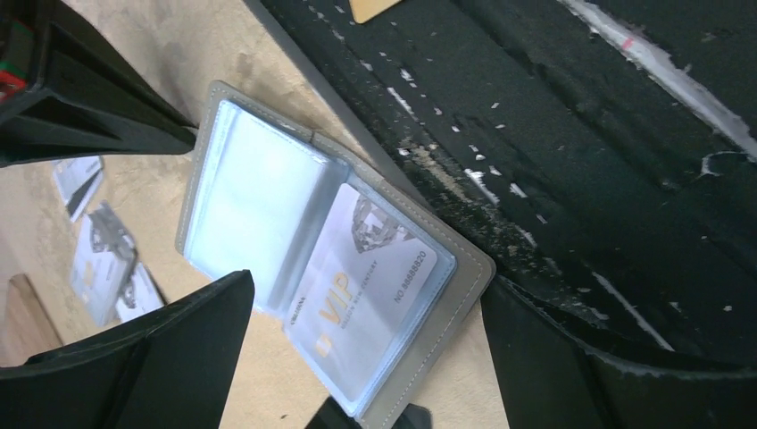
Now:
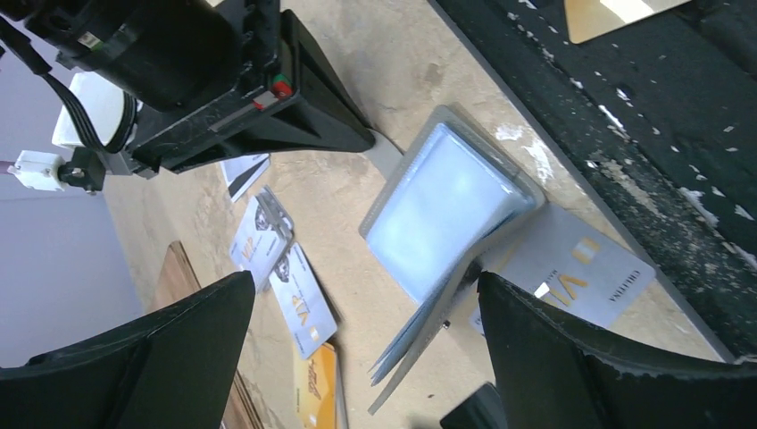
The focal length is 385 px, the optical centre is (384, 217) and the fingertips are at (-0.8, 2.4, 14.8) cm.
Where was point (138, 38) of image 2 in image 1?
out of view
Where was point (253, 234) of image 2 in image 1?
[91, 258]
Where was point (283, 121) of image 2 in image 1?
[47, 121]
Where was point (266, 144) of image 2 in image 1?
[51, 150]
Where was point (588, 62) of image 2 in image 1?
[374, 42]
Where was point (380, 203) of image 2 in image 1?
[188, 205]
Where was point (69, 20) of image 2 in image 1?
out of view
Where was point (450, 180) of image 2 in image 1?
[258, 164]
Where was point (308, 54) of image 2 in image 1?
[72, 40]
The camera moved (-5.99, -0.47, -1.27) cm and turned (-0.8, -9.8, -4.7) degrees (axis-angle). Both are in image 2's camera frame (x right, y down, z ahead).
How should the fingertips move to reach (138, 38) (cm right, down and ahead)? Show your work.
In image 1: out of view, so can't triangulate
Estimated depth ≈ 14.8 cm
Right of the camera ≈ -9.6 cm
Down from the camera ≈ -7.0 cm
Offset = (right, down, depth) - fingertips = (-9.6, -7.0, 14.8) - (-0.8, 2.4, 14.8) = (-8.8, -9.4, 0.0) cm
Would the fingertips close on that exact spot? no
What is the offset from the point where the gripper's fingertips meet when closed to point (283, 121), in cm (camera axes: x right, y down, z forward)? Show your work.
In image 1: (47, 121)
Lens distortion: small
Corrected for the turn = (47, 121) rotated by (0.8, 9.8, 4.7) degrees = (156, 105)
Parallax in x = 156 - 283 = -127 px
Pixels from centre = 156 - 384 = -228 px
Depth = (focal length × move right - pixels from centre × move ahead) / parallax = (385 × (-5.99) - (-228) × (-1.27)) / (-127) = (-2306.15 - 289.56) / (-127) = -2595.71 / (-127) = 20.4 cm
Right of the camera = (x - centre x) × depth / focal length = (283 - 384) × 20.4 / 385 = -5.4 cm
Down from the camera = (y - centre y) × depth / focal length = (121 - 217) × 20.4 / 385 = -5.1 cm
Offset = (right, down, depth) - fingertips = (-5.4, -5.1, 20.4) - (-0.8, 2.4, 14.8) = (-4.6, -7.5, 5.6) cm
Would the fingertips close on that exact spot? no
